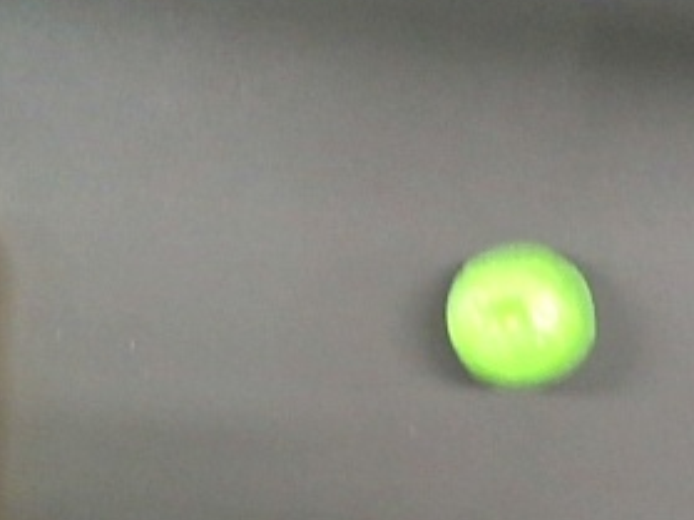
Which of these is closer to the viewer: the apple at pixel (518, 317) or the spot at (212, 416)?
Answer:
apple at pixel (518, 317)
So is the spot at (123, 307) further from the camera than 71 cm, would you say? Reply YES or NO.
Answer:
NO.
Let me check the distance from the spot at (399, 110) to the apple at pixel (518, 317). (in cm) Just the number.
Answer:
14.3
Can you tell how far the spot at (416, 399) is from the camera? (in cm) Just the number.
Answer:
53.4
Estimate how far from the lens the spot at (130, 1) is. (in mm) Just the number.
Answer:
557
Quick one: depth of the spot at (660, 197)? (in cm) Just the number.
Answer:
50.7
